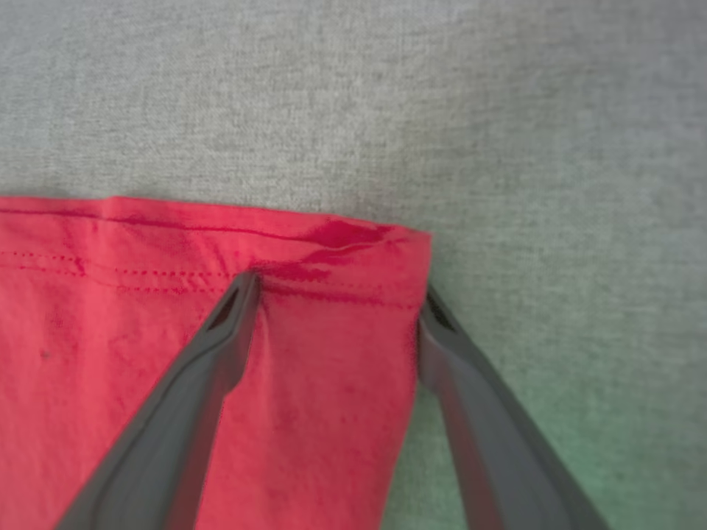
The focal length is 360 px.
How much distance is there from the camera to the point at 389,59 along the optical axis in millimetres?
98

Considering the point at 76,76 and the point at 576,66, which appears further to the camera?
the point at 76,76

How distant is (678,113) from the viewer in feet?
0.276

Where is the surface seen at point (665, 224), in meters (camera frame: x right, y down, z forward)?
(0.072, -0.009, 0.086)

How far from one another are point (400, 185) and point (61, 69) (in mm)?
139

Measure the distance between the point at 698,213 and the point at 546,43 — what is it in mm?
53

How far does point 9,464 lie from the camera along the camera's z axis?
115 millimetres

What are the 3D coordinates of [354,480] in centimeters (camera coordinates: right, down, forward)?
(0.0, 5.7, 9.5)

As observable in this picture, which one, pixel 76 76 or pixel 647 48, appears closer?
pixel 647 48

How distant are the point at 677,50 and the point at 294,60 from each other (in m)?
0.095

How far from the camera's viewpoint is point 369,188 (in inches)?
3.68

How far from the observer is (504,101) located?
0.092 metres

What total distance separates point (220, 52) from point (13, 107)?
100 millimetres

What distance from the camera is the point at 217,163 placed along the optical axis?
0.104 m

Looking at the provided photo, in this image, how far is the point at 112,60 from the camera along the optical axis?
4.71 inches

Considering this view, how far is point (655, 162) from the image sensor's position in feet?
0.282

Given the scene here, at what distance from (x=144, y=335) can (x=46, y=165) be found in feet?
0.285

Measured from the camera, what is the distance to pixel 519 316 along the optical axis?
3.76 inches

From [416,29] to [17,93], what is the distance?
15.9 cm

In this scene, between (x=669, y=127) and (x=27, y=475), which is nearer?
(x=669, y=127)

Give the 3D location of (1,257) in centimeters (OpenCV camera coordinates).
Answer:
(-12.4, -0.3, 11.4)
